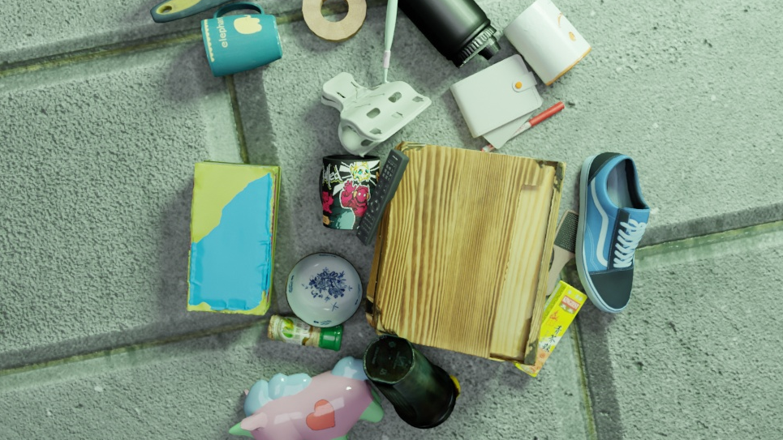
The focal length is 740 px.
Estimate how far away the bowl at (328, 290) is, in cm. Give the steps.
Opposite edges: (285, 292), (362, 292)
Real size across the line of sight ≈ 11.5 cm
Apparent size = 362 − 285 = 77 px
Distance = focal length × real size / apparent size = 740 × 11.5 / 77 = 110.5 cm
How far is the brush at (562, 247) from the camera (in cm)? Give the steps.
Opposite edges: (567, 211), (553, 291)
Real size across the line of sight ≈ 12.3 cm
Apparent size = √((567 − 553)² + (291 − 211)²) = 81 px
Distance = focal length × real size / apparent size = 740 × 12.3 / 81 = 112.4 cm
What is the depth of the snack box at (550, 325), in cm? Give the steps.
Opposite edges: (574, 287), (524, 371)
Real size across the line of sight ≈ 14.9 cm
Apparent size = √((574 − 524)² + (371 − 287)²) = 98 px
Distance = focal length × real size / apparent size = 740 × 14.9 / 98 = 112.5 cm
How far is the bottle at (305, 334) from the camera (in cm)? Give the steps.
Opposite edges: (268, 325), (342, 337)
Real size across the line of sight ≈ 11.3 cm
Apparent size = √((342 − 268)² + (337 − 325)²) = 75 px
Distance = focal length × real size / apparent size = 740 × 11.3 / 75 = 111.5 cm
